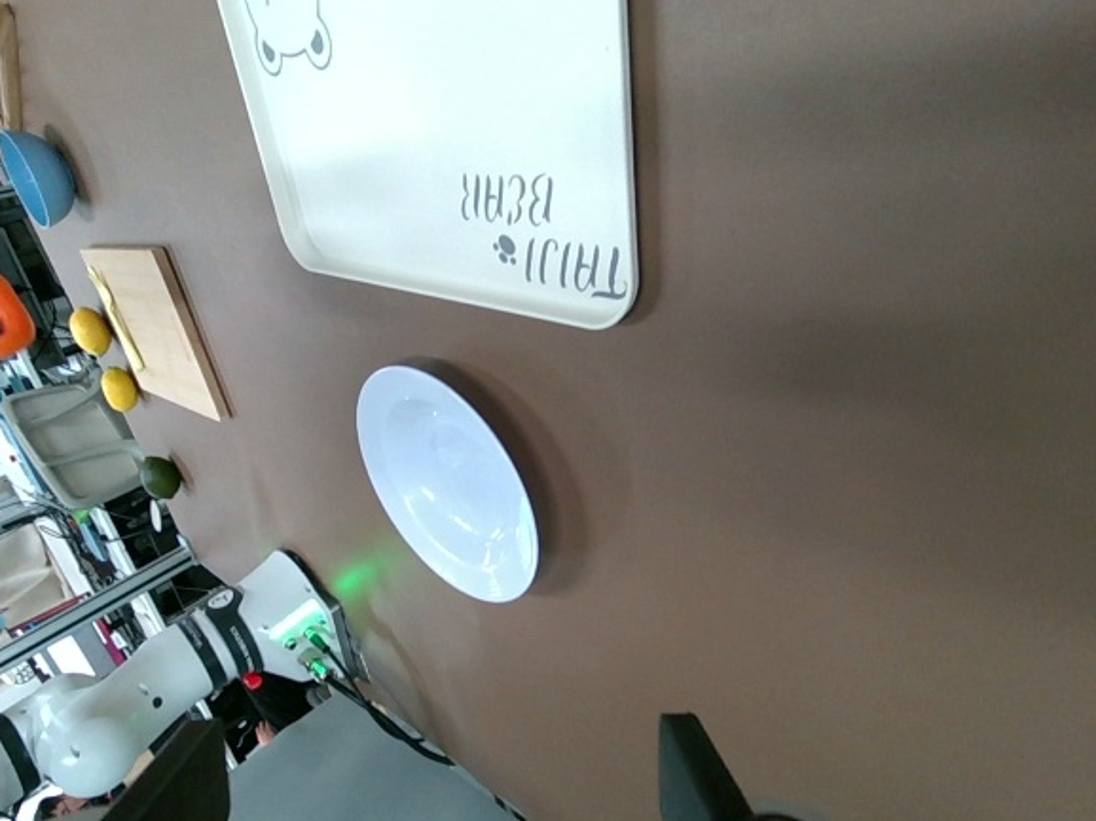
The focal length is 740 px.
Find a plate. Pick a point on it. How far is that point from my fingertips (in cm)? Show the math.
Where the fingertips would meet: at (445, 725), depth ≈ 16.4 cm
Plate: at (446, 482), depth ≈ 64.8 cm
Ahead = object depth - fingertip depth = 64.8 - 16.4 = 48.4 cm
Right of the fingertips ≈ -3.1 cm
Down from the fingertips ≈ -3.8 cm
Total distance = √(ahead² + right² + down²) = √(48.4² + (-3.1)² + (-3.8)²) = 48.6 cm
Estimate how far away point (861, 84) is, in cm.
28.9
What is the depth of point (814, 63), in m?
0.298
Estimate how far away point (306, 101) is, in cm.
55.2
